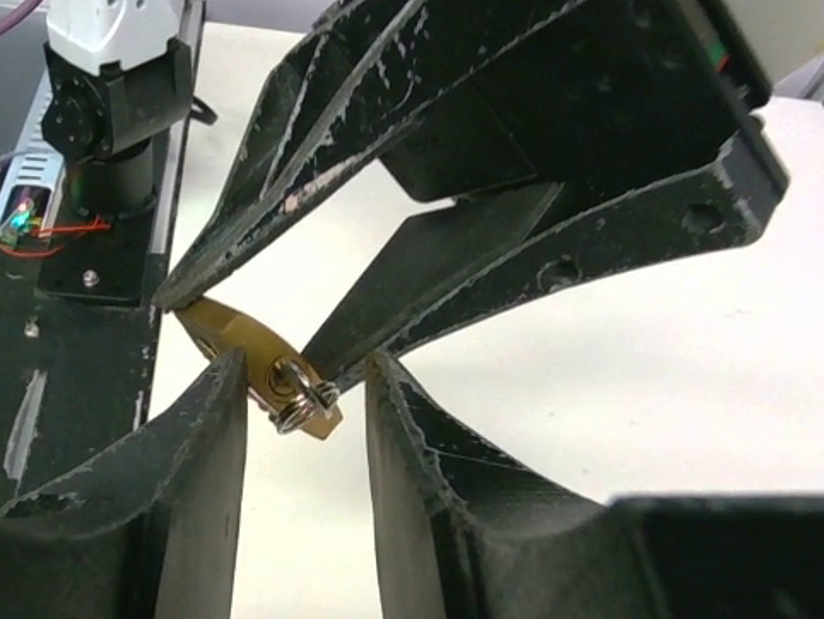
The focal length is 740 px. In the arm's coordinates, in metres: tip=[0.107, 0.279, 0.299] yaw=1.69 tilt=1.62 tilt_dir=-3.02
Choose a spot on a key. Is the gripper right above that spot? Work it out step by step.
Key: at (293, 390)
Spot straight below the gripper: (298, 386)
Offset right in the image ≈ -0.001 m
Offset up in the image ≈ 0.000 m
Image right, in the arm's axes = (cos(yaw), sin(yaw)) = (cos(1.69), sin(1.69)) = (-0.119, 0.993)
Image up, in the arm's axes = (-sin(yaw), cos(yaw)) = (-0.993, -0.119)
Move = offset right × image right + offset up × image up = -0.001 × (-0.119, 0.993) + 0.000 × (-0.993, -0.119) = (0.000, -0.001) m
New position = tip + move = (0.107, 0.279) + (0.000, -0.001) = (0.107, 0.278) m
Length of the move = √(0.000² + (-0.001)²) = 0.001 m
Lined up (within 0.02 m)? 0.001 < 0.02, so yes
